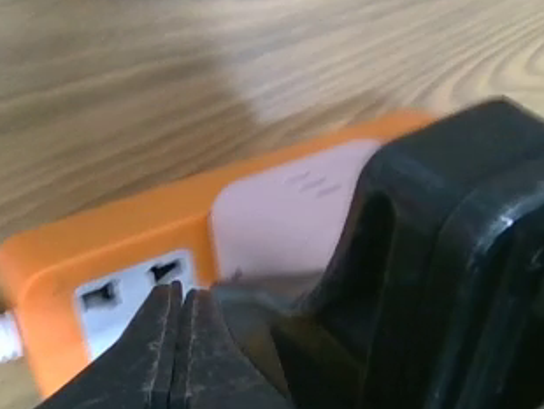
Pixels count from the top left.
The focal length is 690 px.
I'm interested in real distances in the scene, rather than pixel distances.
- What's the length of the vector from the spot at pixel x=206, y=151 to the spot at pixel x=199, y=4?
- ~44 millimetres.
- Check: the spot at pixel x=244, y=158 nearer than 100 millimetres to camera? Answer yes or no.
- No.
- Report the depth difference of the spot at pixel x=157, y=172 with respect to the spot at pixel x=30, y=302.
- ~41 millimetres.
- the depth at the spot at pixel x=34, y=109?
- ~181 millimetres.
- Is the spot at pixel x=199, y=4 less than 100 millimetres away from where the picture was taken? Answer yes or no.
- No.
